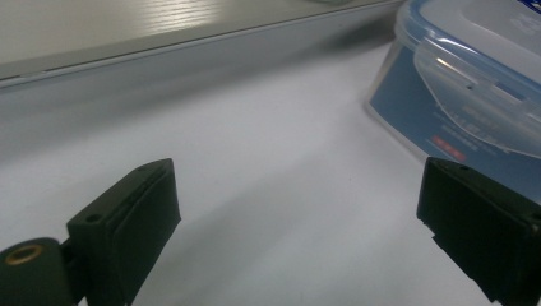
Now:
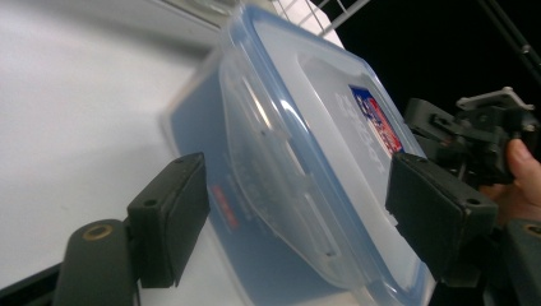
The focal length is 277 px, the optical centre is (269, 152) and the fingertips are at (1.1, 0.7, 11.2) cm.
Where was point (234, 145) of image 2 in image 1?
[441, 102]
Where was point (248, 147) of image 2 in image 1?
[455, 99]
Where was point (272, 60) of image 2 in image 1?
[452, 35]
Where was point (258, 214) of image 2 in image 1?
[484, 142]
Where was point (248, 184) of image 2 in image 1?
[465, 125]
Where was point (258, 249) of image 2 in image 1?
[490, 167]
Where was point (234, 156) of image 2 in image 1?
[446, 109]
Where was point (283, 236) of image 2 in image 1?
[514, 150]
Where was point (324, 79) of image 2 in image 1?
[494, 14]
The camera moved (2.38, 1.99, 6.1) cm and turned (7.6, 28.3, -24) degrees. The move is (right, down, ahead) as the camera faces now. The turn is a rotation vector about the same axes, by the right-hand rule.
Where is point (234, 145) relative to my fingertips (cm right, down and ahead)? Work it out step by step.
Same point in image 1: (441, 102)
Lens distortion: small
Corrected for the turn = (441, 102) rotated by (-7.6, -28.3, 24) degrees = (286, 180)
Parallax in x = 286 − 234 = 52 px
Pixels from centre = 286 − 269 = 17 px
Depth = (focal length × move right − pixels from centre × move ahead) ÷ parallax = (277 × 2.38 − 17 × 6.1) ÷ 52 = (659.26 − 103.7) ÷ 52 = 555.56 ÷ 52 = 10.7 cm
Right of the camera = (x − centre x) × depth ÷ focal length = (234 − 269) × 10.7 ÷ 277 = -1.4 cm
Down from the camera = (y − centre y) × depth ÷ focal length = (145 − 152) × 10.7 ÷ 277 = -0.3 cm
From the fingertips = (right, down, depth) − fingertips = (-1.4, -0.3, 10.7) − (1.1, 0.7, 11.2) = (-2.5, -1.0, -0.5) cm
Between the fingers? maybe
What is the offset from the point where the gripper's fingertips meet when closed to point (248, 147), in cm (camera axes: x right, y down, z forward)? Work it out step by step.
Same point in image 1: (455, 99)
Lens distortion: small
Corrected for the turn = (455, 99) rotated by (-7.6, -28.3, 24) degrees = (296, 182)
Parallax in x = 296 − 248 = 48 px
Pixels from centre = 296 − 269 = 27 px
Depth = (focal length × move right − pixels from centre × move ahead) ÷ parallax = (277 × 2.38 − 27 × 6.1) ÷ 48 = (659.26 − 164.7) ÷ 48 = 494.56 ÷ 48 = 10.3 cm
Right of the camera = (x − centre x) × depth ÷ focal length = (248 − 269) × 10.3 ÷ 277 = -0.8 cm
Down from the camera = (y − centre y) × depth ÷ focal length = (147 − 152) × 10.3 ÷ 277 = -0.2 cm
From the fingertips = (right, down, depth) − fingertips = (-0.8, -0.2, 10.3) − (1.1, 0.7, 11.2) = (-1.9, -0.9, -0.9) cm
Between the fingers? maybe
